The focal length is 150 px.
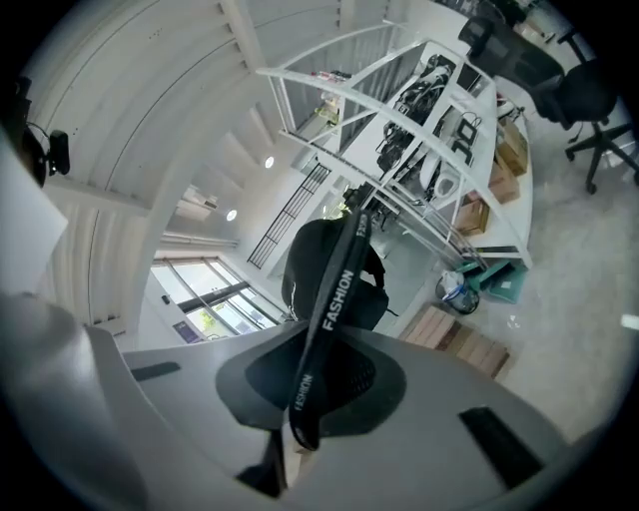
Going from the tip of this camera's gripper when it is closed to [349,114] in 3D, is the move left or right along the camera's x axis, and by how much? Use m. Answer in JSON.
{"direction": "right", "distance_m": 0.201}

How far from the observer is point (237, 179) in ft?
19.802

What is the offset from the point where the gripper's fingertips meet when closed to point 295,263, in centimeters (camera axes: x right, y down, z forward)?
(-1.3, -4.0, 4.3)

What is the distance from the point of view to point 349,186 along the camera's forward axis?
6.997 meters

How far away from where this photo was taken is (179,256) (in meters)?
4.052

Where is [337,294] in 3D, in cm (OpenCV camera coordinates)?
(1.1, 2.2, 7.3)

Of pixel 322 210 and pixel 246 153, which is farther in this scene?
pixel 322 210

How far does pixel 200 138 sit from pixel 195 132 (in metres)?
0.121

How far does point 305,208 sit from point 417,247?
602.1 cm

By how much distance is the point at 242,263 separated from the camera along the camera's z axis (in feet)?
21.642

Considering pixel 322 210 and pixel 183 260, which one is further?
pixel 322 210

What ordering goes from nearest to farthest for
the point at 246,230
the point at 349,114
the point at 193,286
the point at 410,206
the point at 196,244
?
the point at 349,114 → the point at 410,206 → the point at 193,286 → the point at 196,244 → the point at 246,230

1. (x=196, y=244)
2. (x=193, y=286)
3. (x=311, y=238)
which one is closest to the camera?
(x=311, y=238)

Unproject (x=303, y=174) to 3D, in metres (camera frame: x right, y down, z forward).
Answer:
(-0.614, -3.792, 6.955)

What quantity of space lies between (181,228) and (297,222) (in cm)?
470.9

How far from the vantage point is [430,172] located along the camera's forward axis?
683 mm

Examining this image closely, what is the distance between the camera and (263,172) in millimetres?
6873

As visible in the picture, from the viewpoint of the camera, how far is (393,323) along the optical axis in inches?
42.11

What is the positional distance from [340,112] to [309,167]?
722.9 cm

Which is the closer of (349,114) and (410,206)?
(349,114)

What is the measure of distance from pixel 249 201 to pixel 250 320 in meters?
5.593

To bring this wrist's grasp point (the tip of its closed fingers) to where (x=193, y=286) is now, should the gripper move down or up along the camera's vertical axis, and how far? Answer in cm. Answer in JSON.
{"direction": "down", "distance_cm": 100.3}

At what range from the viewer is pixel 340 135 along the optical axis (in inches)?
32.81

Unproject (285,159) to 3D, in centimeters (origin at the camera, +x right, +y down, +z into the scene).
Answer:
(-151.6, -458.9, 678.9)

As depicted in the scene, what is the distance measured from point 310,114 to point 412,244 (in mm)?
1706

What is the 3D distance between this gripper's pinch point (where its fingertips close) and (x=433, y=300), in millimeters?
1289

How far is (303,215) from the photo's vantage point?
692.8 centimetres
